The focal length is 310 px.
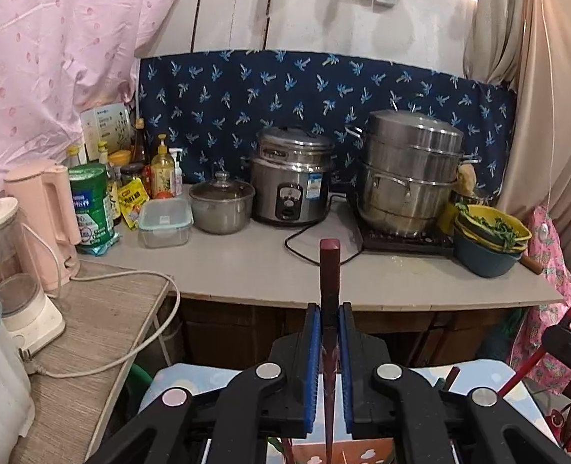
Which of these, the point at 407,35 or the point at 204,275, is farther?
the point at 407,35

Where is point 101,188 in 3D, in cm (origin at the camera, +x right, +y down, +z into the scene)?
(-45.3, -10.3, 65.0)

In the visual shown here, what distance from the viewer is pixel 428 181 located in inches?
28.08

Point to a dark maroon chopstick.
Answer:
(329, 277)

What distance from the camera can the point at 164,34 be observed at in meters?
0.973

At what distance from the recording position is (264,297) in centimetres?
61.9

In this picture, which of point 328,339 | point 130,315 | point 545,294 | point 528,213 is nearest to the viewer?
point 328,339

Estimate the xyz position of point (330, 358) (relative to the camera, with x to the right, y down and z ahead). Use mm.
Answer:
(17, 51, 116)

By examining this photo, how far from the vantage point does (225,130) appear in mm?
1076

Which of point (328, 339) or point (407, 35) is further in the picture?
point (407, 35)

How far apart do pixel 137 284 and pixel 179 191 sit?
0.501 meters

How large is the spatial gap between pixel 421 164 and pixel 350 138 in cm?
39.9

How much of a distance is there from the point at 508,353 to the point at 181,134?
1.449m

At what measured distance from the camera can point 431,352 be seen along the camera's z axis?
0.886 meters

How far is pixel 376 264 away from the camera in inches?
29.71

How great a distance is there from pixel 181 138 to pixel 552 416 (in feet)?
5.719

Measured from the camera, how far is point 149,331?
612 mm

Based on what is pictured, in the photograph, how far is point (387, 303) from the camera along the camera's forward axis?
2.027 ft
